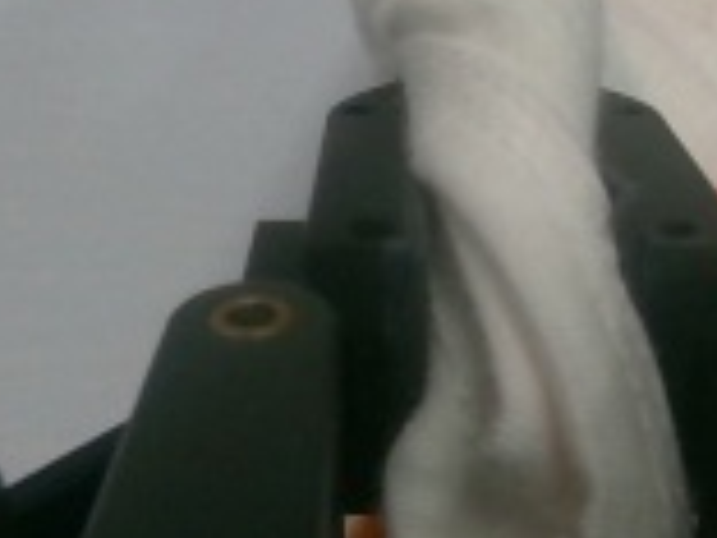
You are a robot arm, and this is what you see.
Estimate the true distance between the cloth at [507, 287] and the spot at [112, 420]. Measure in millimetres. Tell me briefly.
About 68 millimetres, straight-line.
How far away from the viewer does the spot at [48, 140] sit, in millimetres? Tell me briefly.
Approximately 148 millimetres.
i need the depth for the spot at [98, 296]
Measure in millimetres. Answer in a sentence.
I'd say 141 millimetres.
What distance separates the cloth at [507, 287] from the camera, in millimetres? Tell me briefly.
Depth: 89 millimetres.
The spot at [112, 420] is how far from the camera, in millimetres? Answer in a sentence.
Its depth is about 135 millimetres.
which of the spot at [494, 434] and the spot at [103, 57] does the camera see from farther away
Tell me briefly.
The spot at [103, 57], I'd say.
